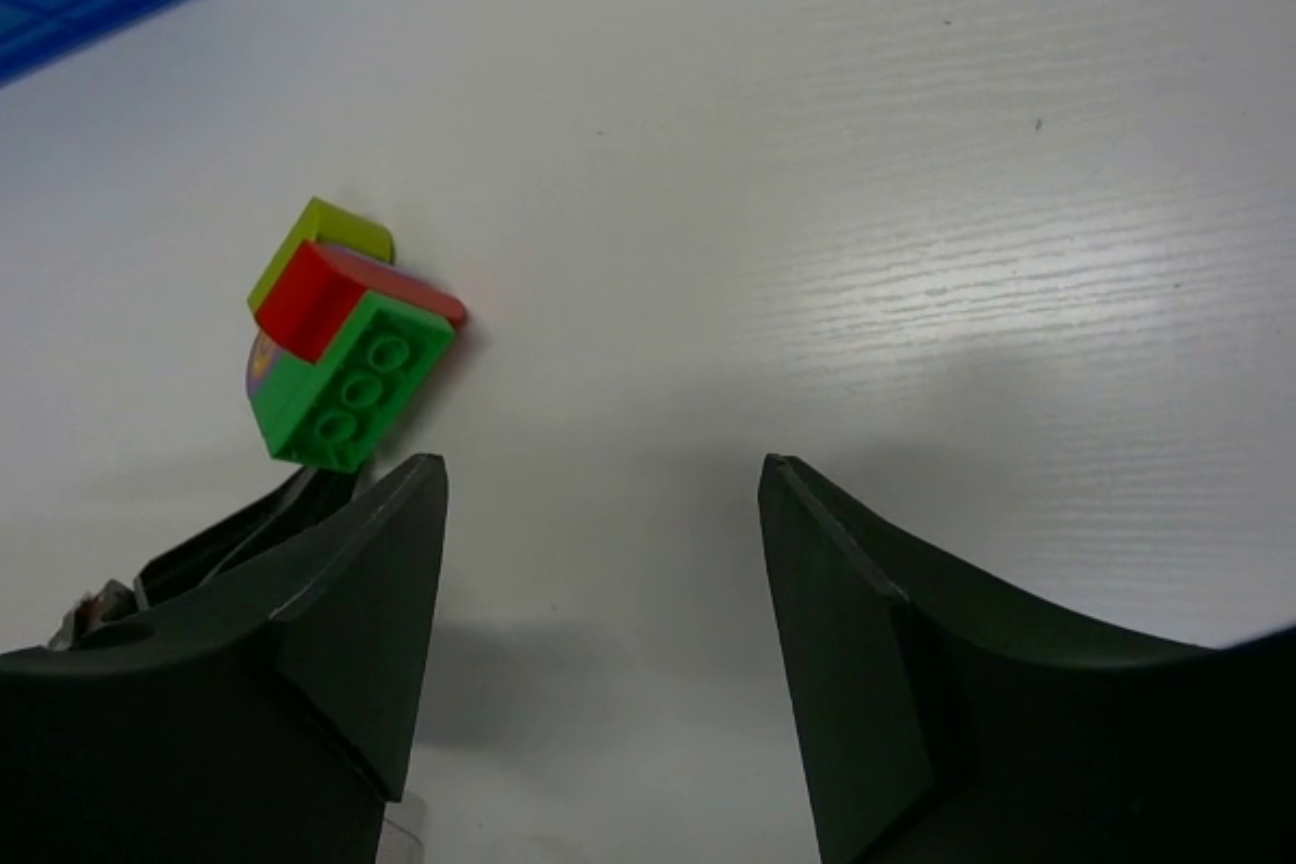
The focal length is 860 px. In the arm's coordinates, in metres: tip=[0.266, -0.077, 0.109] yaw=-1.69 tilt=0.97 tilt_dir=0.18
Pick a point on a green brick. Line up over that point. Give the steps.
Green brick: at (328, 409)
Where the gripper would land: (761, 442)
Error right in the picture ≈ -0.128 m
Error up in the picture ≈ 0.011 m
Picture right, in the arm's axes = (cos(yaw), sin(yaw)) = (cos(-1.69), sin(-1.69)) = (-0.119, -0.993)
Picture up, in the arm's axes = (-sin(yaw), cos(yaw)) = (0.993, -0.119)
Move = error right * picture right + error up * picture up = -0.128 * (-0.119, -0.993) + 0.011 * (0.993, -0.119) = (0.026, 0.126) m
New position = tip + move = (0.266, -0.077) + (0.026, 0.126) = (0.292, 0.049) m
Length of the move = sqrt(0.026^2 + 0.126^2) = 0.129 m
Lined up already (within 0.02 m)? 0.129 >= 0.02, so no
